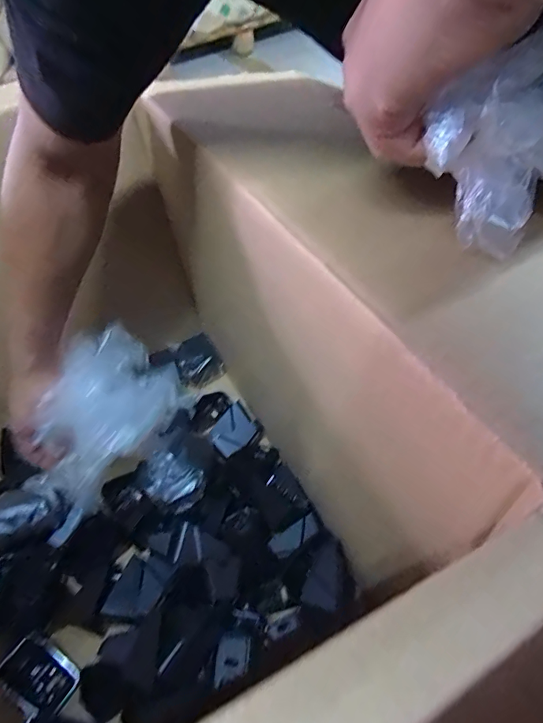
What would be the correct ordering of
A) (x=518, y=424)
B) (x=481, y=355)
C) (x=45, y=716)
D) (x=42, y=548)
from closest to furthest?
(x=518, y=424)
(x=481, y=355)
(x=45, y=716)
(x=42, y=548)

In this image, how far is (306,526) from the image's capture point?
0.491m

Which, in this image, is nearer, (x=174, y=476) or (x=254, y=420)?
(x=174, y=476)

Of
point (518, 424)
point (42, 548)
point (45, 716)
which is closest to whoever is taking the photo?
point (518, 424)

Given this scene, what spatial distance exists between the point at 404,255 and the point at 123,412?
0.397 metres

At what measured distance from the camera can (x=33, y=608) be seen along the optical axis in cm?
48.8

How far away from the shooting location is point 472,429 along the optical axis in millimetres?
168

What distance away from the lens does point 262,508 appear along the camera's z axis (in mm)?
522

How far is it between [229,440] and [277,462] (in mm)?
66

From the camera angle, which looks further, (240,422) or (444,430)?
(240,422)

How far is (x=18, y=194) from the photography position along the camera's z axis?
353 millimetres

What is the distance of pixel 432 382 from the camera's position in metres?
0.181

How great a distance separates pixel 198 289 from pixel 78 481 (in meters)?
0.274

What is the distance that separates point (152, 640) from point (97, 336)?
0.324 metres

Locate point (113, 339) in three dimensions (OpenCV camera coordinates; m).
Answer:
(-0.190, -0.027, 0.539)

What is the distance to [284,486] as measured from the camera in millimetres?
533

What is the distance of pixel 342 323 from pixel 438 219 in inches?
3.72

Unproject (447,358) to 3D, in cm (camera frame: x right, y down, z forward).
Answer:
(7.3, -0.1, 18.3)

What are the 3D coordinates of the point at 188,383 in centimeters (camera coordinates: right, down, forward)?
(-12.1, 3.2, 65.7)

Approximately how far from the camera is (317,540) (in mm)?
476

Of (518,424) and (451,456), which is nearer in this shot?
(518,424)

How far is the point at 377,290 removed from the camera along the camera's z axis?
21.3cm

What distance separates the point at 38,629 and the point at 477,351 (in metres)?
0.532
